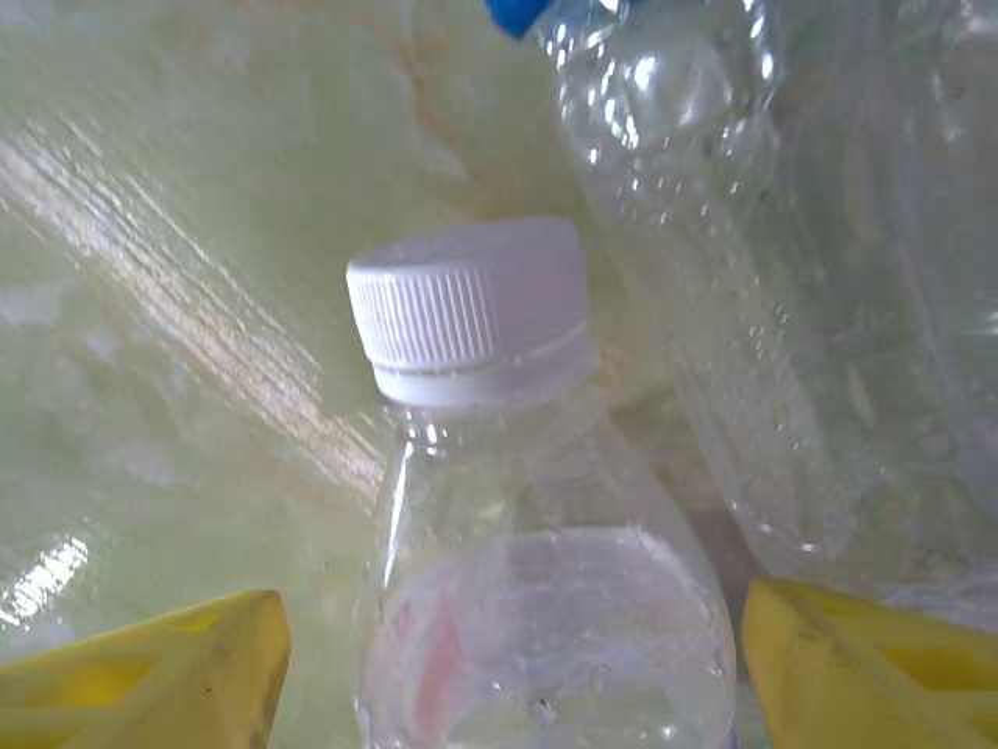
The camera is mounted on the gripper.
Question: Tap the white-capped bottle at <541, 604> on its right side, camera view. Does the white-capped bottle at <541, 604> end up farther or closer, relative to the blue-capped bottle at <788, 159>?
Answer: farther

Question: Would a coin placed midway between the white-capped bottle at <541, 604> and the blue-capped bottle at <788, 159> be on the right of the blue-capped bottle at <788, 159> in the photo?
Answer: no

